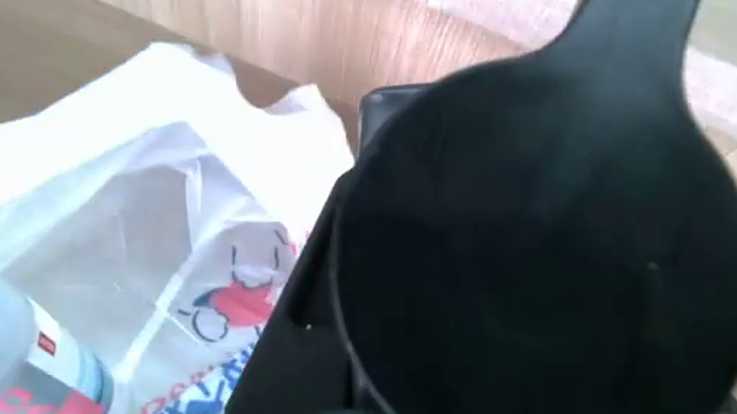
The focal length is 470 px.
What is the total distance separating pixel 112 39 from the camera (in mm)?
467

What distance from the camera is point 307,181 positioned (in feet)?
1.076

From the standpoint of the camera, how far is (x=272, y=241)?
0.367m

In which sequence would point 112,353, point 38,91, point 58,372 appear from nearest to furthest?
point 58,372, point 112,353, point 38,91

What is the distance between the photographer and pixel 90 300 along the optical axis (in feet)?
1.087

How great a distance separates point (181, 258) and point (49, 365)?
14.0cm

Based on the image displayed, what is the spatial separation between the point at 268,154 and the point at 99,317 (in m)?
0.159

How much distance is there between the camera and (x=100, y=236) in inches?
13.84

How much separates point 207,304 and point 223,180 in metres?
0.098

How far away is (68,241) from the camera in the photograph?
34.6 centimetres

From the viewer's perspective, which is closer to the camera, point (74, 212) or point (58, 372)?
point (58, 372)

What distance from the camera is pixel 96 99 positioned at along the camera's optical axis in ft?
0.861

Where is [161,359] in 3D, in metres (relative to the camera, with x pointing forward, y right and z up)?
(0.318, -0.135, -0.100)

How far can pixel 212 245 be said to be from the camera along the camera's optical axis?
1.190ft

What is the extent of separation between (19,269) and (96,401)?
132mm

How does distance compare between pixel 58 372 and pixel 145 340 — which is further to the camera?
pixel 145 340

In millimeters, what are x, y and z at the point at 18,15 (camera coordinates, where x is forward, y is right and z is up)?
(462, -327, 180)
